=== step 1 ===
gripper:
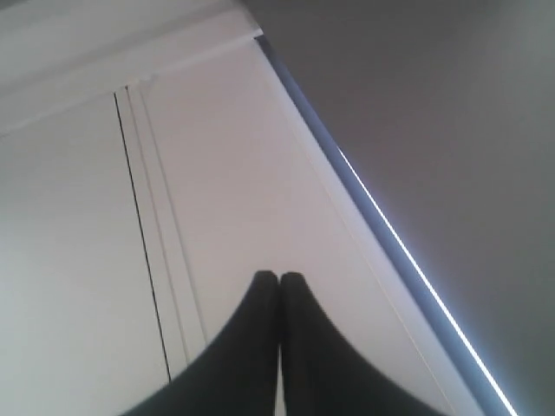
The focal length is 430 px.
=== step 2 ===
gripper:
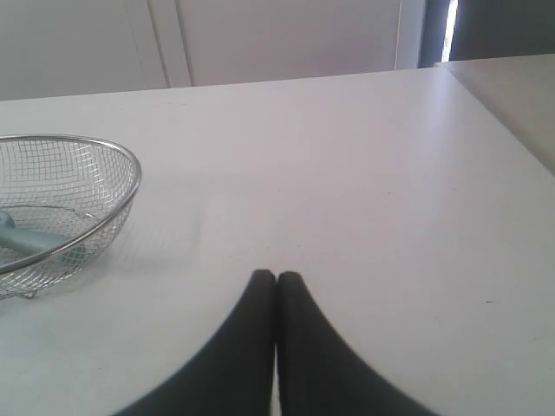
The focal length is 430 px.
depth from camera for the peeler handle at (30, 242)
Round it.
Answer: 36 centimeters
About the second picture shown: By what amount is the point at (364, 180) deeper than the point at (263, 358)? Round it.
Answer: 36 centimeters
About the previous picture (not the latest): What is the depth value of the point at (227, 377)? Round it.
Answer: 7 centimeters
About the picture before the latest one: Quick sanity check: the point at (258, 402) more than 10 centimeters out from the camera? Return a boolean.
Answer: false
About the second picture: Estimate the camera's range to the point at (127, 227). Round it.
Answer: 41 centimeters
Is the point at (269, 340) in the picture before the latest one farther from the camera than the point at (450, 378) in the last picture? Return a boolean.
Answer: false
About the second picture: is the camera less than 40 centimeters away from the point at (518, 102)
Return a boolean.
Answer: false
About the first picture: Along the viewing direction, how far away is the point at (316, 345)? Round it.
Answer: 8 centimeters
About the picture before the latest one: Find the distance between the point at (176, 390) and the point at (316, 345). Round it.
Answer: 3 centimeters
